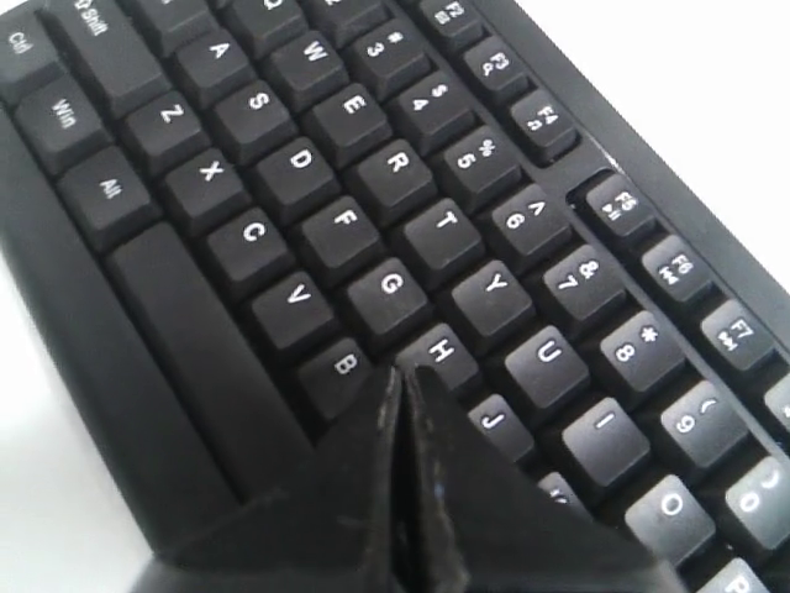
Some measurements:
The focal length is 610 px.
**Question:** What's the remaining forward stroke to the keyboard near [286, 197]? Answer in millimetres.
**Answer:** 39 millimetres

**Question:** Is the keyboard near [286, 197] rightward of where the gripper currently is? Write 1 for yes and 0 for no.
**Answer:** 0

